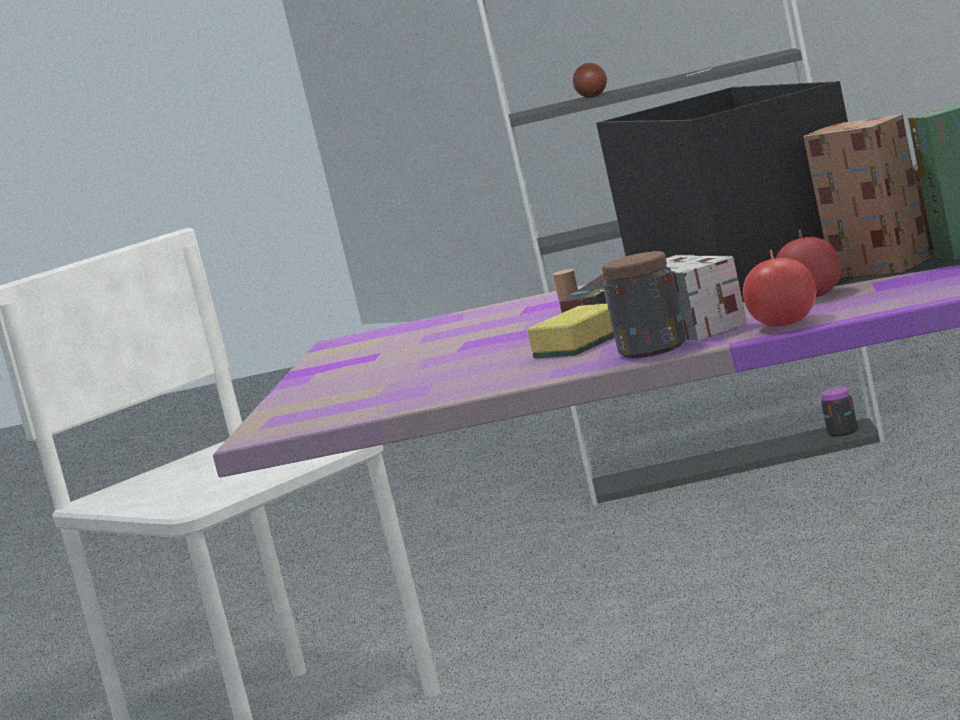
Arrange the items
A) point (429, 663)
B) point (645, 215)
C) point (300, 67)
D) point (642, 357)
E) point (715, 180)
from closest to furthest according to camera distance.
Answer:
point (642, 357)
point (715, 180)
point (645, 215)
point (429, 663)
point (300, 67)

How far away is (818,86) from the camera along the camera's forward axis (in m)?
2.487

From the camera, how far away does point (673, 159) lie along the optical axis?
2513 millimetres

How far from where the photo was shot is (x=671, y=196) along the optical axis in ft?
8.368

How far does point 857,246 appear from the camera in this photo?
2434mm

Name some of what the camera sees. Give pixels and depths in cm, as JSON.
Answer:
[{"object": "jar", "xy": [643, 305], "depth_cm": 225.9}, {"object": "box", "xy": [868, 196], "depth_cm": 240.5}]

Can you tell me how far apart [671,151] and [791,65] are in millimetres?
3680

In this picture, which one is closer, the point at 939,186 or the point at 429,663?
the point at 939,186

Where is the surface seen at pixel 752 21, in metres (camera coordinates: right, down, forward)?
(0.800, -0.993, 6.135)

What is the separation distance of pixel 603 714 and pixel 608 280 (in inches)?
47.98

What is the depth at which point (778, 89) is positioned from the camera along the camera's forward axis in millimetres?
2635

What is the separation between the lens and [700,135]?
2443mm

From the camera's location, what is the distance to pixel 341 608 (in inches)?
166.73

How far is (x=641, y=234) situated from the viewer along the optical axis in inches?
105.40

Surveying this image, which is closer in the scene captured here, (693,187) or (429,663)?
(693,187)

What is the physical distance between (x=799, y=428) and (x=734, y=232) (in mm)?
2396

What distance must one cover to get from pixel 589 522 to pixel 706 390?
1.077m

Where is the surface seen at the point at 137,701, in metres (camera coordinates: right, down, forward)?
(-0.646, 0.644, 3.943)
